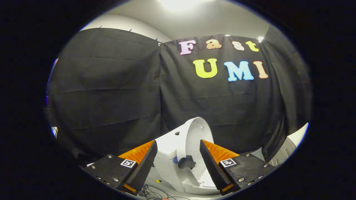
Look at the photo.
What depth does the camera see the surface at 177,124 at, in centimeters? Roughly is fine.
114
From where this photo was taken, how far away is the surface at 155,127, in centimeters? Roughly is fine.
107
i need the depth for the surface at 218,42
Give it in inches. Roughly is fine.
41
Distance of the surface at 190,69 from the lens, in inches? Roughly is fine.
45
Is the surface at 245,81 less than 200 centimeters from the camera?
yes
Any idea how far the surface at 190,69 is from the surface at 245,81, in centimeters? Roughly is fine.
73
